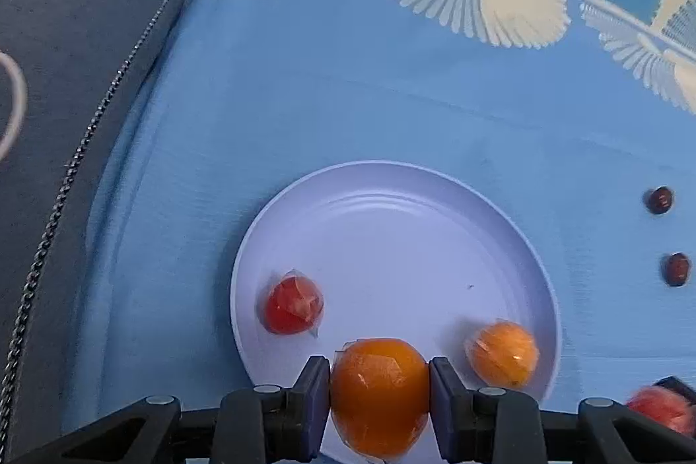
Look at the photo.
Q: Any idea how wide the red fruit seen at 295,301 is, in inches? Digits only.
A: 1.3
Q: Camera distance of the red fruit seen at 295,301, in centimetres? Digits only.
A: 25.5
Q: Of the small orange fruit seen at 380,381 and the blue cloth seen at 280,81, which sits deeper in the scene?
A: blue cloth
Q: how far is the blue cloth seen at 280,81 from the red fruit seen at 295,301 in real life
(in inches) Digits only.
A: 8.0
